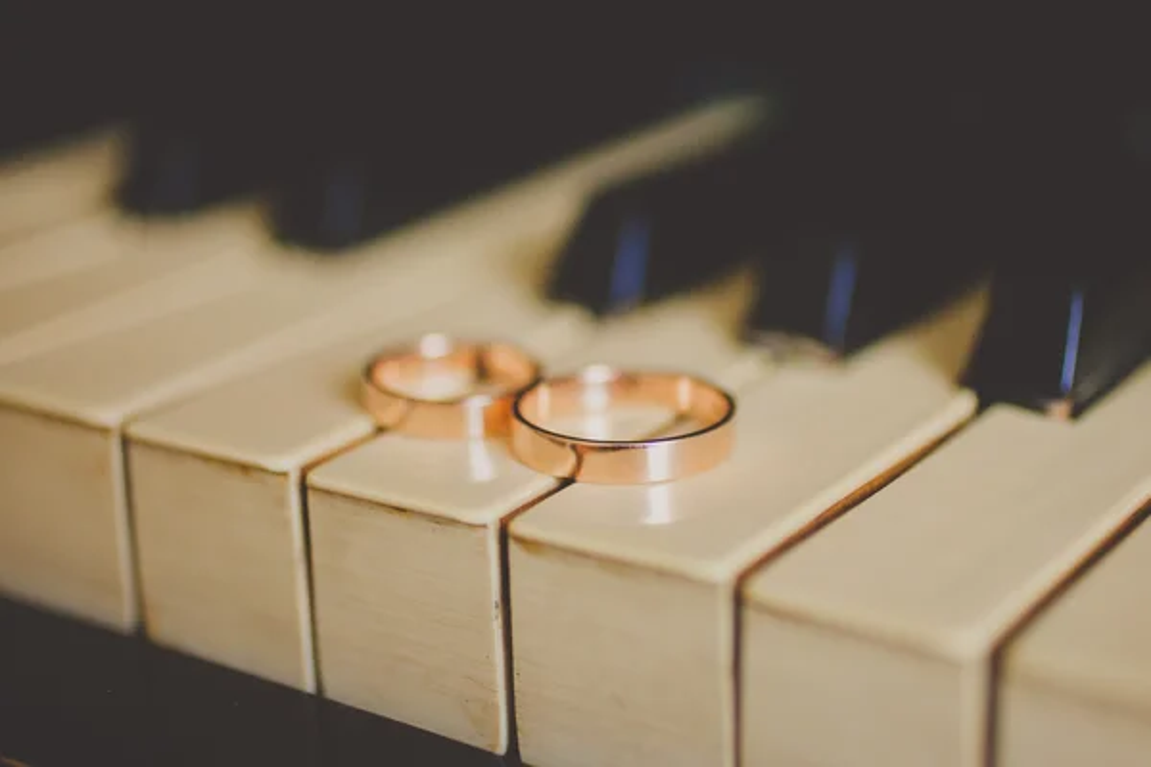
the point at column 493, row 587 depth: 20.4 centimeters
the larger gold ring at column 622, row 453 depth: 20.8 centimeters
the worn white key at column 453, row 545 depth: 20.5 centimeters
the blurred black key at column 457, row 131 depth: 31.3 centimeters
